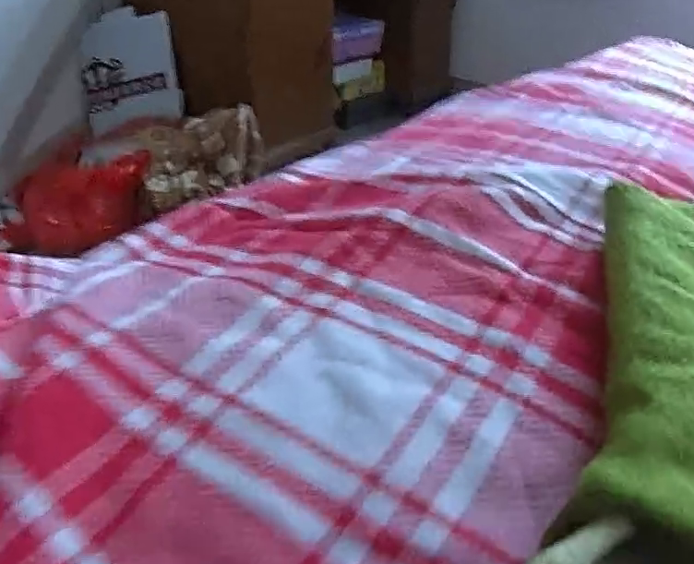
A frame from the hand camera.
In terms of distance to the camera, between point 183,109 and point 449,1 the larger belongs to point 449,1.
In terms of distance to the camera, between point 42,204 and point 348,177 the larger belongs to point 42,204.
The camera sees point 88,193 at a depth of 4.2 ft.
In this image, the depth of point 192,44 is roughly 4.7 ft.
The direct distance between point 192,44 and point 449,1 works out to 3.5 ft.
